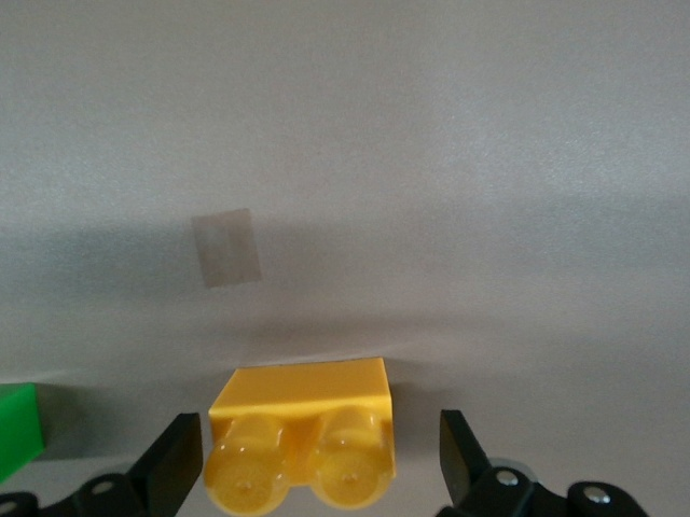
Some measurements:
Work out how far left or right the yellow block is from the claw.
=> 0.9 cm to the left
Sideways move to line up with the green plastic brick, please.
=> 12.2 cm to the left
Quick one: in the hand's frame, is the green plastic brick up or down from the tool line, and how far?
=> 0.3 cm down
